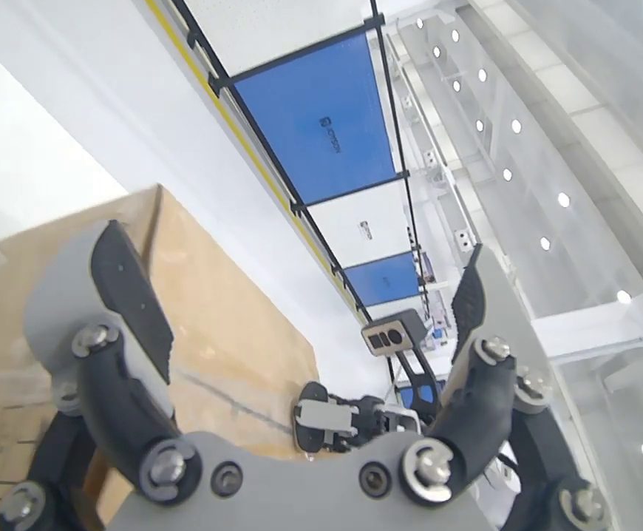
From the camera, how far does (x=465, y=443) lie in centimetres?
7.0

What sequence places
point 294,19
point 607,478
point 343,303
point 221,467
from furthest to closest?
point 607,478 → point 343,303 → point 294,19 → point 221,467

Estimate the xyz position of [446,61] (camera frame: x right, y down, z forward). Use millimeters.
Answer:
(2576, -4162, 6939)

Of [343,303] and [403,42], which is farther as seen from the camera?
[403,42]

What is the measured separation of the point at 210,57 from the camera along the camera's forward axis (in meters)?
2.015

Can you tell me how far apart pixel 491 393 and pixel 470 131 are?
26.339ft

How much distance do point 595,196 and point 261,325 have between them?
647.5 centimetres

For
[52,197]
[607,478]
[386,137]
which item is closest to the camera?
[52,197]

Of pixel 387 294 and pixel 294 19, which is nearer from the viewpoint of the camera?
pixel 294 19

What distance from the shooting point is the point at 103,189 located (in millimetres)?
379

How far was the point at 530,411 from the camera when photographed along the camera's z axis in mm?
81

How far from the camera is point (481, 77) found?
20.733 ft

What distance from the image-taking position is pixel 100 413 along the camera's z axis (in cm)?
6.8

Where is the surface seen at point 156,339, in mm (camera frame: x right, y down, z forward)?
(-46, 21, 97)

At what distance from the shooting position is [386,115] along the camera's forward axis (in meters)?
2.581

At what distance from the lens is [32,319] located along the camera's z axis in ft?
0.254

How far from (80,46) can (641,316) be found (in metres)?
6.252

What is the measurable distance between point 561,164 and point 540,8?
2430 mm

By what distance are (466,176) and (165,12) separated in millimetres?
6412

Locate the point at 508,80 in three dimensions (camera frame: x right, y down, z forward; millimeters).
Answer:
(3251, -3185, 5917)

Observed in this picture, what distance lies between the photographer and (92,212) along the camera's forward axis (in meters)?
0.231

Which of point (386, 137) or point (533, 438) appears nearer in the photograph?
point (533, 438)
